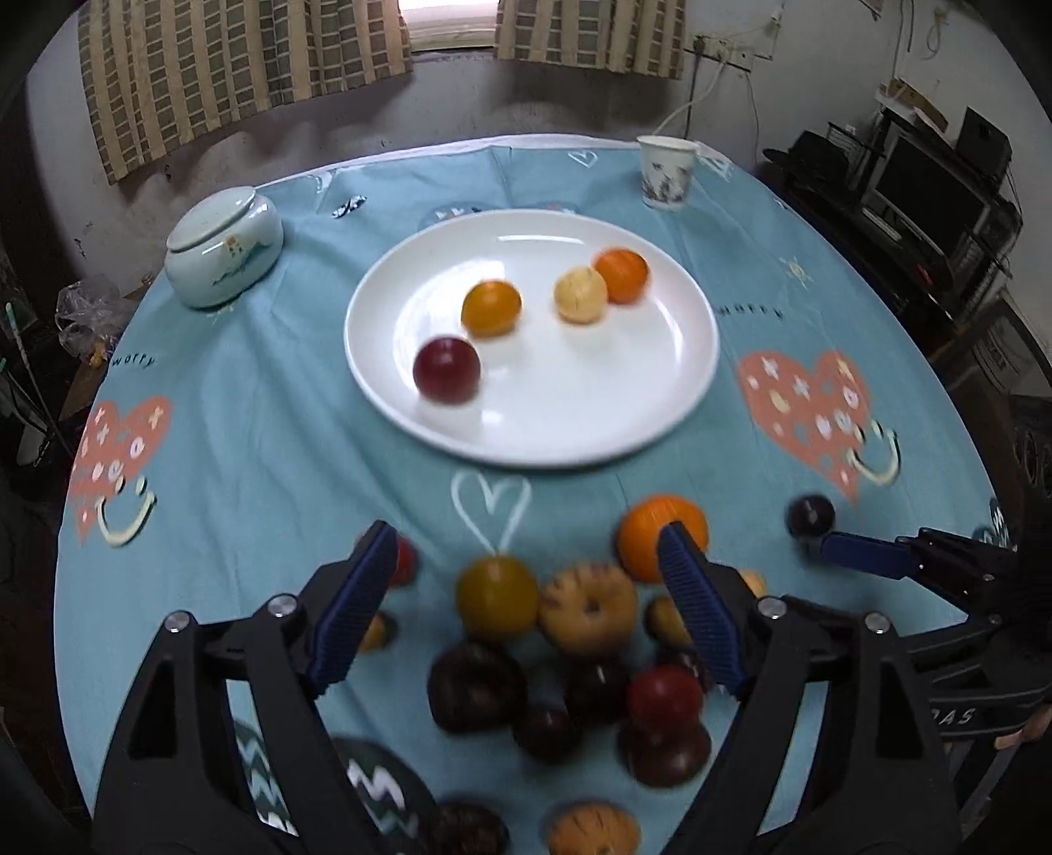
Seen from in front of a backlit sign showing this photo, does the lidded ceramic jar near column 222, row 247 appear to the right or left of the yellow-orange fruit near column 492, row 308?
left

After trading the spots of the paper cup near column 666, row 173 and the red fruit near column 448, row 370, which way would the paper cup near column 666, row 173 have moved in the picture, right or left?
left

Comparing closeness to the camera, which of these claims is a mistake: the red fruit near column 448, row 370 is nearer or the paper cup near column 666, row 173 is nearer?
the paper cup is nearer

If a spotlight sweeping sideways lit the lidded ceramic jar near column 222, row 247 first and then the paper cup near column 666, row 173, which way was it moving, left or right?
right

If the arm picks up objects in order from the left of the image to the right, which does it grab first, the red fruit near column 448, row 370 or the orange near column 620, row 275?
the red fruit

